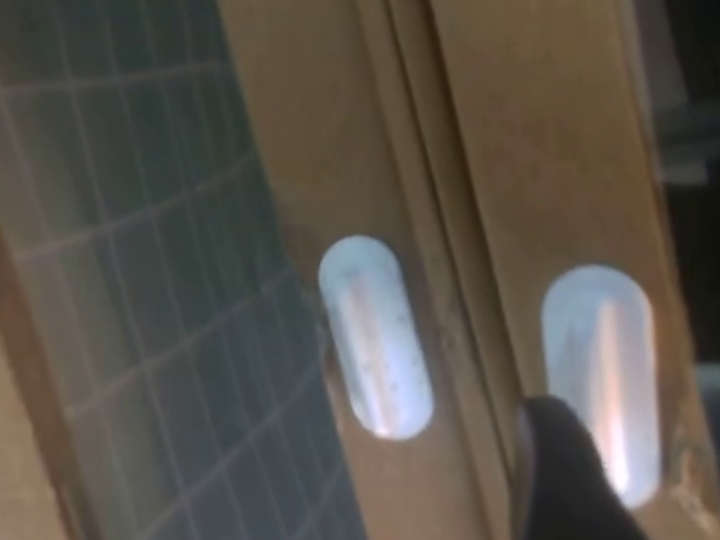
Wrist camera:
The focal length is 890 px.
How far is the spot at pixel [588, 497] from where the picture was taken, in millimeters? 87 mm
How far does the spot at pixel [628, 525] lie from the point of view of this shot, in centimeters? 8.2 cm
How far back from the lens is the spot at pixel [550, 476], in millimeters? 91 mm
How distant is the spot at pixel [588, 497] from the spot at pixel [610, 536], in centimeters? 0.7 cm
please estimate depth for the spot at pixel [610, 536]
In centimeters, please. 7.9 cm
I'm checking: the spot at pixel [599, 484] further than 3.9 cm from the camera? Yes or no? yes
